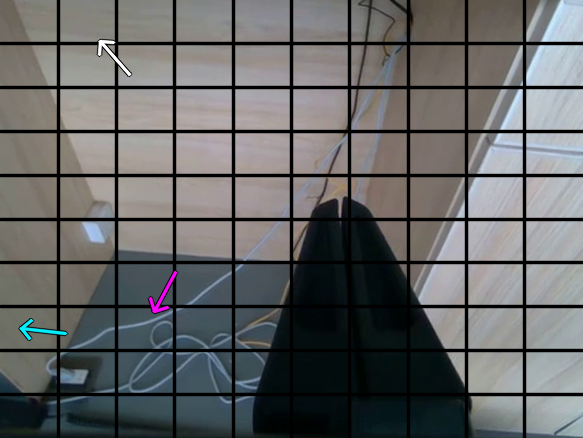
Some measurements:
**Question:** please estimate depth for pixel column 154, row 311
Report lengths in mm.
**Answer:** Roughly 1166 millimeters.

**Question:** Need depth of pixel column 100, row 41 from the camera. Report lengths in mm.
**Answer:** Roughly 856 millimeters.

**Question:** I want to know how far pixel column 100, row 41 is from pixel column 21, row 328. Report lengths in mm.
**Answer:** Roughly 628 millimeters.

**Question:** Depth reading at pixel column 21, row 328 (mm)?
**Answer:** Roughly 924 millimeters.

